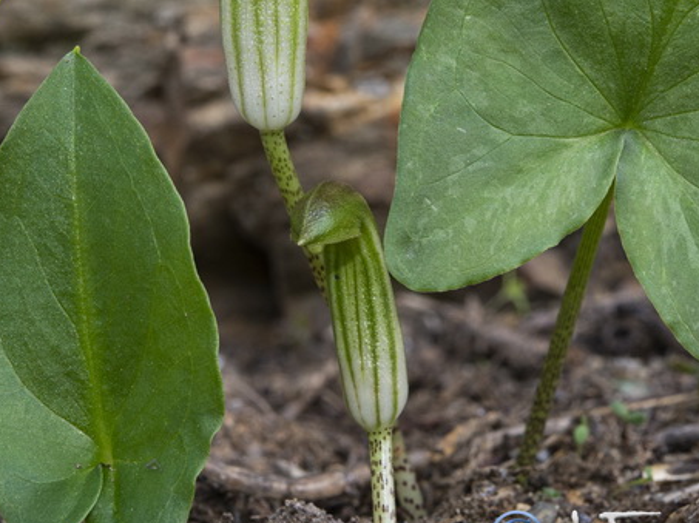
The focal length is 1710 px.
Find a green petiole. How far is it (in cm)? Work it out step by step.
Position in the image: (563, 335)
Edges: (520, 474), (613, 184)
Size in pixels = √((613 − 520)² + (474 − 184)²) = 305 px
Physical size ≈ 4.6 cm
Depth = focal length × physical size / size in pixels = 1710 × 4.6 / 305 = 25.8 cm
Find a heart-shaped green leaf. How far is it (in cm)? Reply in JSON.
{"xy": [655, 56], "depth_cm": 23.9}
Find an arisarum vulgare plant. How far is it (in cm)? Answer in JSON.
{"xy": [273, 97], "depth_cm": 24.8}
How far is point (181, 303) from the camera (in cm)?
24.0
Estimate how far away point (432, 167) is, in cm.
23.7
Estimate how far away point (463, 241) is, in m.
0.236
